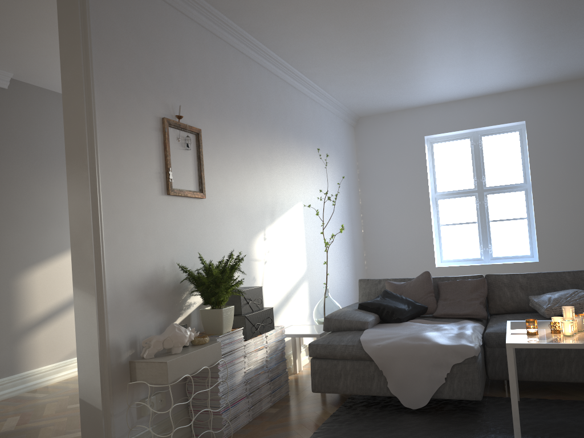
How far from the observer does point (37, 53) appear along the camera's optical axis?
4068 mm

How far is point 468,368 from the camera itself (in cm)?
300

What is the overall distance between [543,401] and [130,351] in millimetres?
2498

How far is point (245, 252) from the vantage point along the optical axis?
12.6ft

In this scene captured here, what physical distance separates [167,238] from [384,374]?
159 centimetres

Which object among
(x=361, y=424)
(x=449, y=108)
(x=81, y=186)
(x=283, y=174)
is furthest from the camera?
(x=449, y=108)

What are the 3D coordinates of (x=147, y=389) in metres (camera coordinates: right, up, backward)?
(-0.78, -0.87, -2.72)

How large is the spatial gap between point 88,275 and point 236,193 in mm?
1537

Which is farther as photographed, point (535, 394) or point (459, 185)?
point (459, 185)

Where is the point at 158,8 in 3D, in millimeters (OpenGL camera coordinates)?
(-819, 1345, -3110)

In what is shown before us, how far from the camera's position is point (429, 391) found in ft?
10.0

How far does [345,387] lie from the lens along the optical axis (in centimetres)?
330

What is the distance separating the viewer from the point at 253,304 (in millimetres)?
3474

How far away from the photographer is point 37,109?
4.78 meters

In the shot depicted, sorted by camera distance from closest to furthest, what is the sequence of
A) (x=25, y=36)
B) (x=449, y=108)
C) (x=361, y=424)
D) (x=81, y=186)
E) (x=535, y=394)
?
1. (x=81, y=186)
2. (x=361, y=424)
3. (x=535, y=394)
4. (x=25, y=36)
5. (x=449, y=108)

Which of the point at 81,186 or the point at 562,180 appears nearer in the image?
the point at 81,186

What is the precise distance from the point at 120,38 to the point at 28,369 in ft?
10.4

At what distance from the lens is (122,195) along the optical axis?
268cm

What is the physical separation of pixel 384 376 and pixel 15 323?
321cm

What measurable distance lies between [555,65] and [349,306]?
353 cm

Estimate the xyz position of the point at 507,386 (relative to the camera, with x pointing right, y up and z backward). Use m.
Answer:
(1.50, -1.11, -3.50)

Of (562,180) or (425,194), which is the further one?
(425,194)

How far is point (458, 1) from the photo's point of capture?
3722 millimetres
